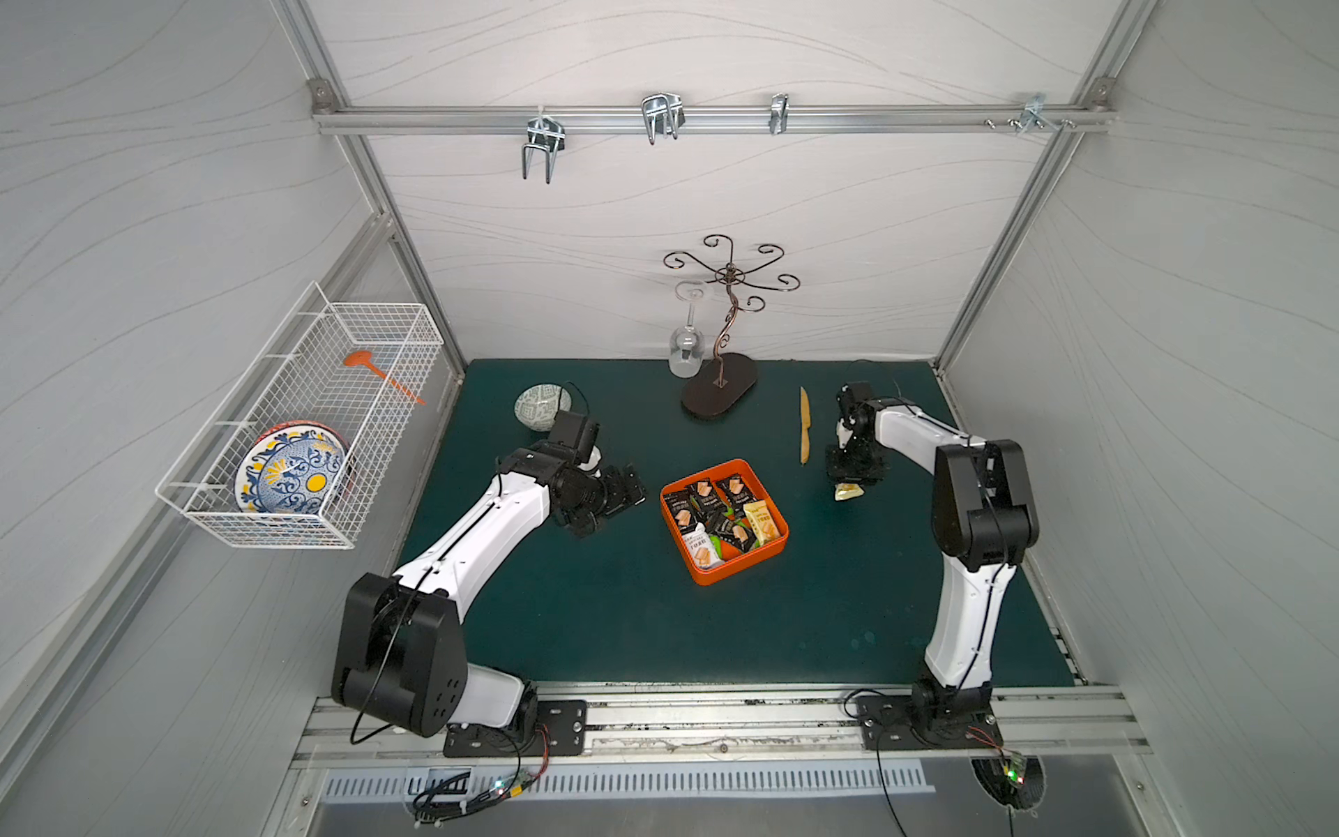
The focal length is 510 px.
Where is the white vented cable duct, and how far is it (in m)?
(372, 783), 0.710 m
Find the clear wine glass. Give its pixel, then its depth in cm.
(687, 347), 97.2 cm
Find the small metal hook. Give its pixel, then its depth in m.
(777, 121), 0.794 m
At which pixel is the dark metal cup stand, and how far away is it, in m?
(724, 377), 1.166 m
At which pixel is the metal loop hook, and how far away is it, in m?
(665, 110), 0.787 m
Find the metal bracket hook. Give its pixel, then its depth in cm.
(1033, 113), 78.2 cm
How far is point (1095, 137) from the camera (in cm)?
82.8
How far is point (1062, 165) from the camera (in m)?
0.884
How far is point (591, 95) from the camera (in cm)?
80.9
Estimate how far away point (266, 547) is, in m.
0.600
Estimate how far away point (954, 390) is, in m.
1.245
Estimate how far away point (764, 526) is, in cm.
93.2
